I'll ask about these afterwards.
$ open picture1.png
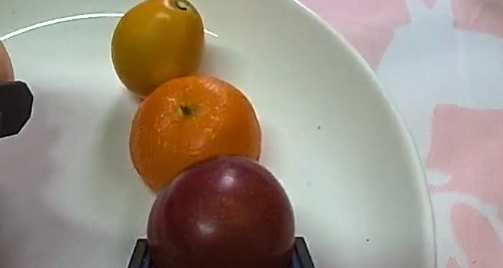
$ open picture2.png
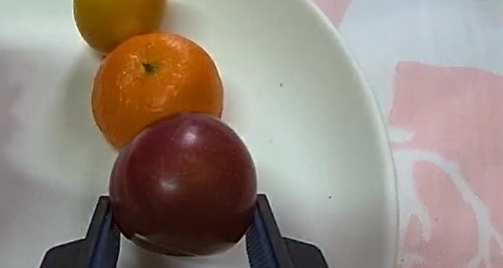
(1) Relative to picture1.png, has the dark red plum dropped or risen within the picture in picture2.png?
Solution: risen
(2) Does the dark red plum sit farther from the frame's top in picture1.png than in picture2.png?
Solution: yes
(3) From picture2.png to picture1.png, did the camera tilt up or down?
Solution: up
